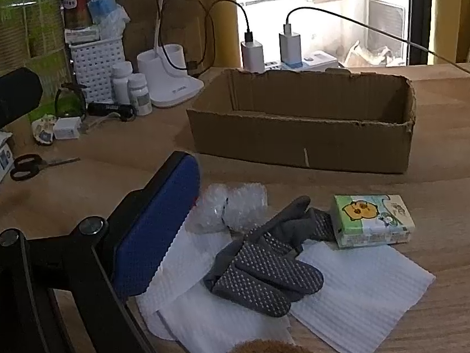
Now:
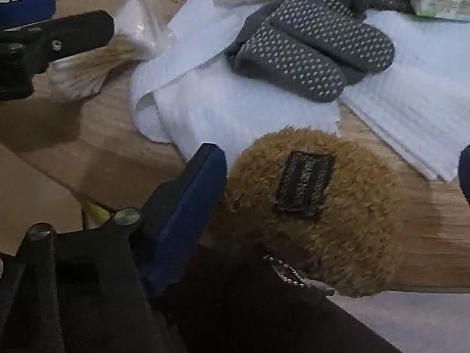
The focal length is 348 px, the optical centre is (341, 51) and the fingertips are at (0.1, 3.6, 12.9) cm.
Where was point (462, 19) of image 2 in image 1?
[374, 244]
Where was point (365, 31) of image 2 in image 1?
[301, 268]
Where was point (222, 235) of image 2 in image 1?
out of view
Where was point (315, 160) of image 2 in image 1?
out of view
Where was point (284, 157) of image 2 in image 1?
out of view
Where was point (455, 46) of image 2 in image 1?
[368, 269]
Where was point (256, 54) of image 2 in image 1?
[229, 289]
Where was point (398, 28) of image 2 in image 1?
[326, 259]
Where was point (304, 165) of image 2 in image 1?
out of view
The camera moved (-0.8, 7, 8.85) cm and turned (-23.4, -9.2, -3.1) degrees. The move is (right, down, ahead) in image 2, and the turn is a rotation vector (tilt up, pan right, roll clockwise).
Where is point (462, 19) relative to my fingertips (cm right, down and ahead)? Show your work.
In image 1: (374, 244)
Lens distortion: too large to triangulate
Depth by eye: about 20.6 cm
Right of the camera: about 7.6 cm
Down from the camera: about -2.0 cm
Offset = (right, down, depth) - fingertips = (7.6, -2.0, 20.6) - (0.1, 3.6, 12.9) = (7.5, -5.6, 7.7) cm
Would the fingertips close on that exact spot? no
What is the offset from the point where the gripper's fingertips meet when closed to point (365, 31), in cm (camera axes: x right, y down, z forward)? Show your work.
In image 1: (301, 268)
Lens distortion: too large to triangulate
Depth by eye: about 18.1 cm
Right of the camera = (x - centre x) * depth / focal length = (365 - 341) * 18.1 / 348 = 1.2 cm
Down from the camera = (y - centre y) * depth / focal length = (31 - 51) * 18.1 / 348 = -1.0 cm
Offset = (right, down, depth) - fingertips = (1.2, -1.0, 18.1) - (0.1, 3.6, 12.9) = (1.1, -4.6, 5.2) cm
Would the fingertips close on that exact spot? no
